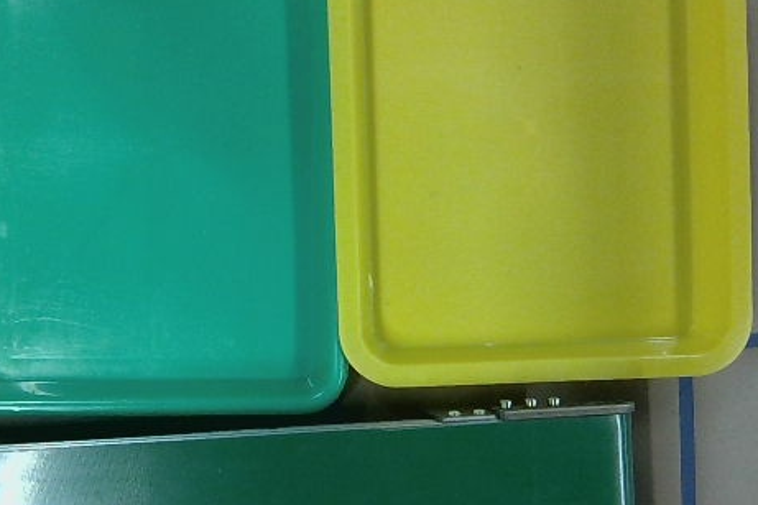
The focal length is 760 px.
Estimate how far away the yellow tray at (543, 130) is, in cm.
48.6
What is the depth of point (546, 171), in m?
0.509
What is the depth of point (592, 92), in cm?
50.8
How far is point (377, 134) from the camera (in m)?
0.500
